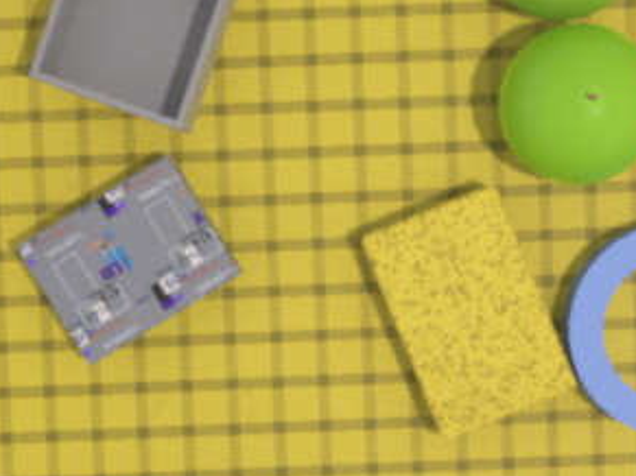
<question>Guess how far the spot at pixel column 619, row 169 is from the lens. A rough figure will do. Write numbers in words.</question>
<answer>sixty-nine centimetres</answer>
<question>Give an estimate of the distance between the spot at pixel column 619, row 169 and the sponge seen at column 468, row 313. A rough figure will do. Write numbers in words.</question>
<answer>eleven centimetres</answer>
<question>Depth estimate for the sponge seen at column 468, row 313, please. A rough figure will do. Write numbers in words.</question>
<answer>seventy-two centimetres</answer>
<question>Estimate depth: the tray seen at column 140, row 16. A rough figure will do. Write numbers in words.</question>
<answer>seventy-five centimetres</answer>
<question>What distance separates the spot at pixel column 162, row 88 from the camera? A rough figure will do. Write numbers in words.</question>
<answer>seventy-five centimetres</answer>
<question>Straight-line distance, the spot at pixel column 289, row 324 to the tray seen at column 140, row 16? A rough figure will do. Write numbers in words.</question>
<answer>eighteen centimetres</answer>
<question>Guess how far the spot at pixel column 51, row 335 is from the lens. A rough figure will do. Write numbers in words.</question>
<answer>seventy-five centimetres</answer>
